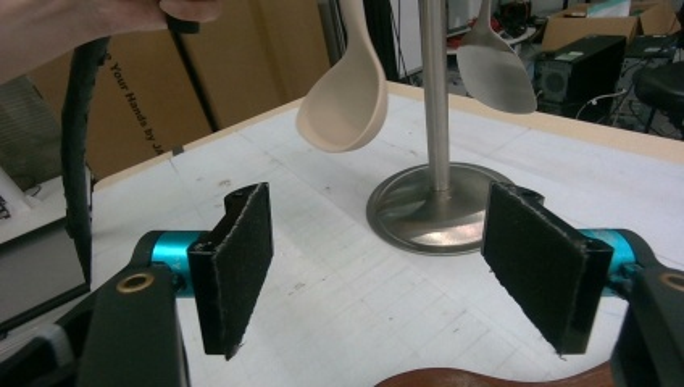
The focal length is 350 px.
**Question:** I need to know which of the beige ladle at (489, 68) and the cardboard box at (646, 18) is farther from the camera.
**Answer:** cardboard box

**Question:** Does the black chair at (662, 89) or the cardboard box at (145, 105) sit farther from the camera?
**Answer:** cardboard box

